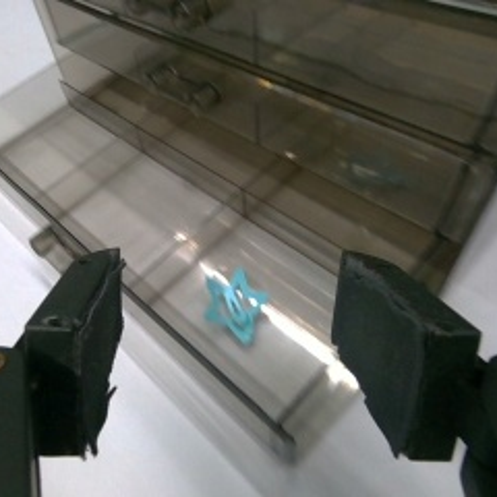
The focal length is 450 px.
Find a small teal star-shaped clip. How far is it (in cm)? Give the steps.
Position in the image: (237, 301)
Edge pixels: (205, 280), (256, 315)
Span in pixels = sqrt((256 - 205)^2 + (315 - 280)^2) = 62 px
Real span: about 2.6 cm
Distance = focal length * real span / span in pixels = 450 * 2.6 / 62 = 18.9 cm
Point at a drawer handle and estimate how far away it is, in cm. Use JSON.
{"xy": [191, 92], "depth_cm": 17.7}
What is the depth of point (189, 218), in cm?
20.6
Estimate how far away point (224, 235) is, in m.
0.20
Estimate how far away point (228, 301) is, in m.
0.18
